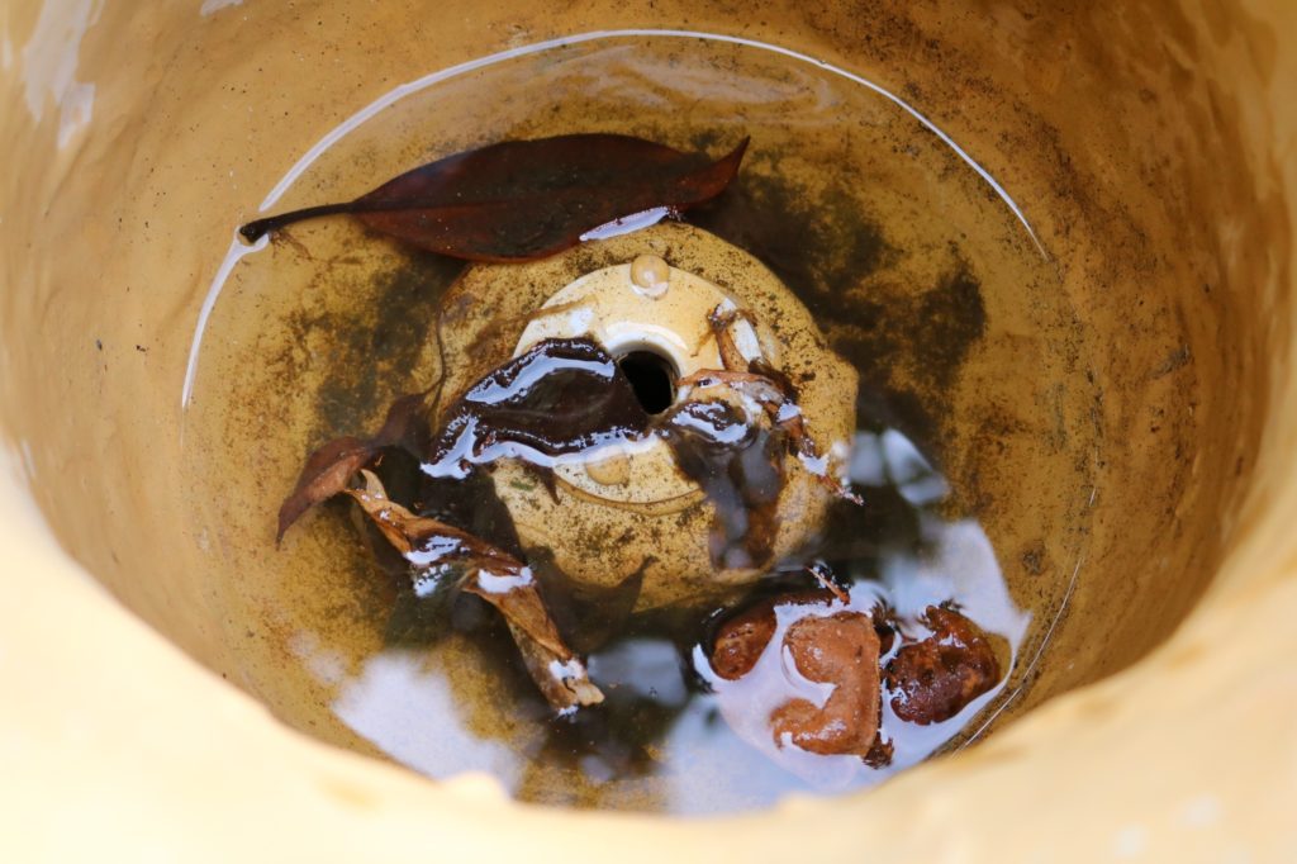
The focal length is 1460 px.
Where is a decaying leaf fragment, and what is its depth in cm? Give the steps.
Pixel: (527, 196)
Edges: (243, 231), (741, 161)
Size in pixels = sqrt((741 - 243)**2 + (231 - 161)**2) = 503 px
Real size ~ 10.0 cm
Depth = focal length * real size / size in pixels = 1460 * 10.0 / 503 = 29.0 cm
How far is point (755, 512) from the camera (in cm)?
27.5
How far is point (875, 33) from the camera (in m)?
0.294
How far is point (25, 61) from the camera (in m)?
0.227
